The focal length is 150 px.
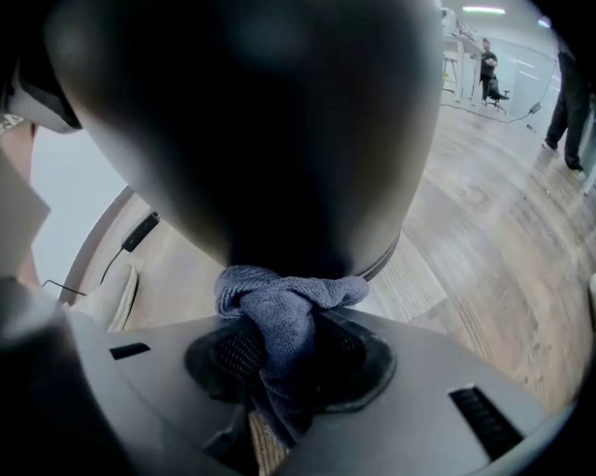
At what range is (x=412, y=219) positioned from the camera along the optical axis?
5.39 inches

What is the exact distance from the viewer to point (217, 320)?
0.243ft

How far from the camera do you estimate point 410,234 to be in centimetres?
12.8

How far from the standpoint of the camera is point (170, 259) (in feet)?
0.610

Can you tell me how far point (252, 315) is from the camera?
0.249 ft

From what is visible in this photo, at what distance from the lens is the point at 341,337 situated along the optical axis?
0.068 meters

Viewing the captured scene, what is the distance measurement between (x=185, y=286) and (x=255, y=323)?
13.6cm

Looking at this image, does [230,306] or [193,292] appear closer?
[230,306]

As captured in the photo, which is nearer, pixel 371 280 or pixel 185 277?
pixel 371 280

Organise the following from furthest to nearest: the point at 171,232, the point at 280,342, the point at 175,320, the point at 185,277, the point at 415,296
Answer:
the point at 171,232
the point at 185,277
the point at 175,320
the point at 415,296
the point at 280,342

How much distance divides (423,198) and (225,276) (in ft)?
0.731

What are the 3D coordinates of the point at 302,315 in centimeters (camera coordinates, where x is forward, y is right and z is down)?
(8.0, 0.3, 4.5)

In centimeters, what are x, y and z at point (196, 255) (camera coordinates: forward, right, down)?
(17.7, -13.9, 2.5)

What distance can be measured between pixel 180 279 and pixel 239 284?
0.492 ft

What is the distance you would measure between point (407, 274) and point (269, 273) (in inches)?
4.45

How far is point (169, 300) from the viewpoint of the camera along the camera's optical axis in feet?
0.468

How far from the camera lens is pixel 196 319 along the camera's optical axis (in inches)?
4.85
